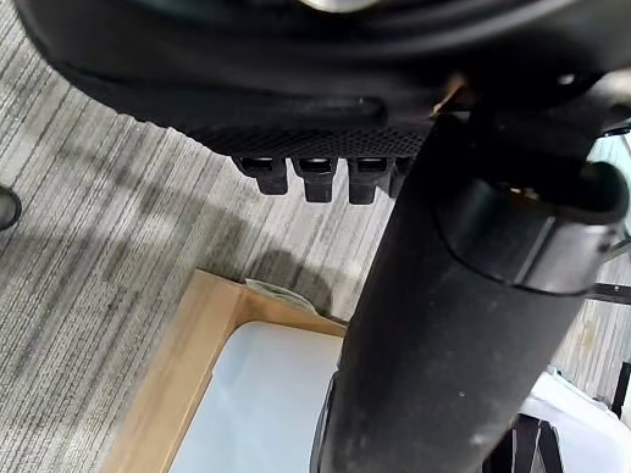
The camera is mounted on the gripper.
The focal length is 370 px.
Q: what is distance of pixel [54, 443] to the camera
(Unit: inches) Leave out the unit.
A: 20.0
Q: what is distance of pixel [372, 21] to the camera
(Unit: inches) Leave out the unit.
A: 1.8
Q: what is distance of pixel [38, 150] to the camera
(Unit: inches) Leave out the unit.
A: 18.9
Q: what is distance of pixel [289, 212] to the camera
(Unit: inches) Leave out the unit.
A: 25.9
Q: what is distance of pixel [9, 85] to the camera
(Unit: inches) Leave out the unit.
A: 18.2
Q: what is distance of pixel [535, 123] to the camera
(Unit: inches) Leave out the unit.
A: 2.1
